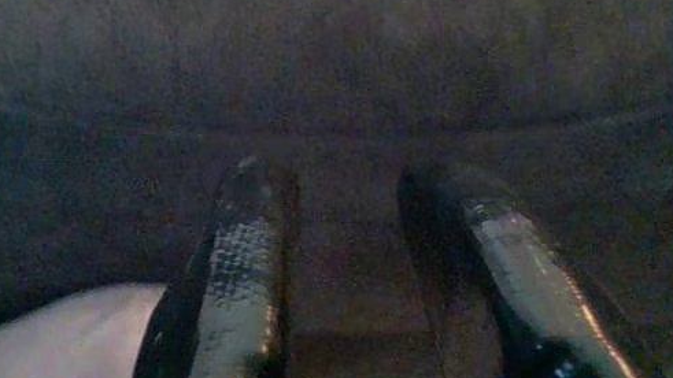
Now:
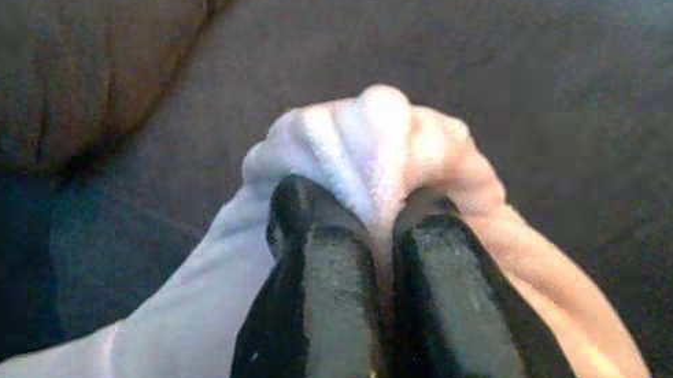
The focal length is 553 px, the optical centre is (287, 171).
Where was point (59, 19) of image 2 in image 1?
out of view
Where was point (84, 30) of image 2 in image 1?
out of view
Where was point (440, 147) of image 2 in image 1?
moved
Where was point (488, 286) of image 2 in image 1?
on the gripper
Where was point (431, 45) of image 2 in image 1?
out of view
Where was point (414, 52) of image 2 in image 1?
out of view
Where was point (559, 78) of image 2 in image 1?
out of view
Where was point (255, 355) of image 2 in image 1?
on the gripper
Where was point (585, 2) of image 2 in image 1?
out of view
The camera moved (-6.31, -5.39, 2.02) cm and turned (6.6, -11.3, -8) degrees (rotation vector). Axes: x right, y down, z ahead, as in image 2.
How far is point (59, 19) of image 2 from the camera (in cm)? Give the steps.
Same point in image 1: out of view, so can't triangulate
Depth by eye ≈ 19.2 cm
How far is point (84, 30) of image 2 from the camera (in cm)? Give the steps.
Same point in image 1: out of view, so can't triangulate
Depth by eye ≈ 20.0 cm
